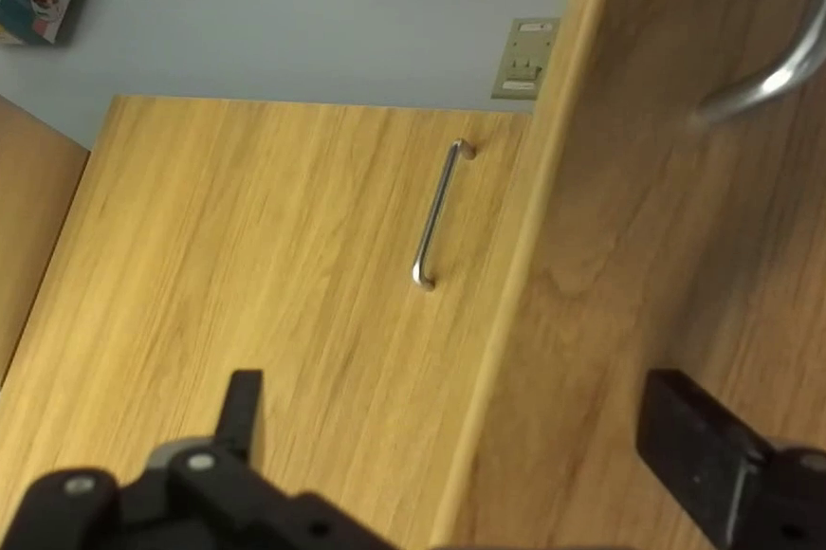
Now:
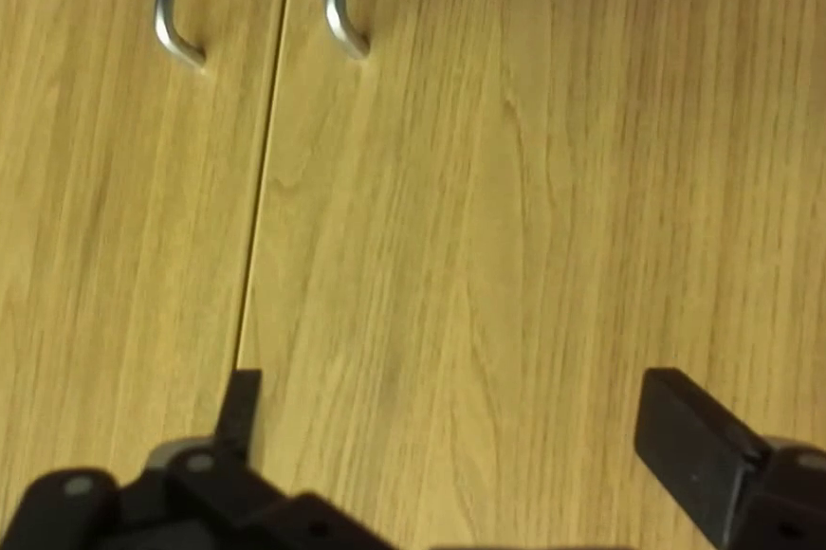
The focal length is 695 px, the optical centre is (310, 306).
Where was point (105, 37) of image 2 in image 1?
[367, 254]
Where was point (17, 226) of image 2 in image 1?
[287, 360]
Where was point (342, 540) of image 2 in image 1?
on the gripper
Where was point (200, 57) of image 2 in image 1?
[431, 286]
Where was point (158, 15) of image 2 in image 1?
[417, 266]
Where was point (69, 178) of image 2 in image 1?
[329, 339]
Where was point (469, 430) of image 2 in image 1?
out of view
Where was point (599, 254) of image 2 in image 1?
hidden
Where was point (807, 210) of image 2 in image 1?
hidden
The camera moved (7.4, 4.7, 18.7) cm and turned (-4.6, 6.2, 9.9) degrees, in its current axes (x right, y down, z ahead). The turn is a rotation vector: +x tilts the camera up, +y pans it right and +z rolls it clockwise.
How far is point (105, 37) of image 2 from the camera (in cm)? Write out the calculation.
In image 1: (367, 254)
Lens distortion: small
Without the rotation = (367, 254) rotated by (4.6, -6.2, -9.9) degrees = (277, 195)
Shift in x = 277 - 105 = 172 px
Pixels from centre = 277 - 310 = -33 px
Depth = (focal length * move right - pixels from centre * move ahead) / shift = (695 * 7.4 - (-33) * 18.7) / 172 = (5143 - (-617.1)) / 172 = 5760.1 / 172 = 33.5 cm
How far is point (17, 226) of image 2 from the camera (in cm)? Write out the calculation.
In image 1: (287, 360)
Lens distortion: small
Without the rotation = (287, 360) rotated by (4.6, -6.2, -9.9) degrees = (217, 314)
Shift in x = 217 - 17 = 200 px
Pixels from centre = 217 - 310 = -93 px
Depth = (focal length * move right - pixels from centre * move ahead) / shift = (695 * 7.4 - (-93) * 18.7) / 200 = (5143 - (-1739.1)) / 200 = 6882.1 / 200 = 34.4 cm
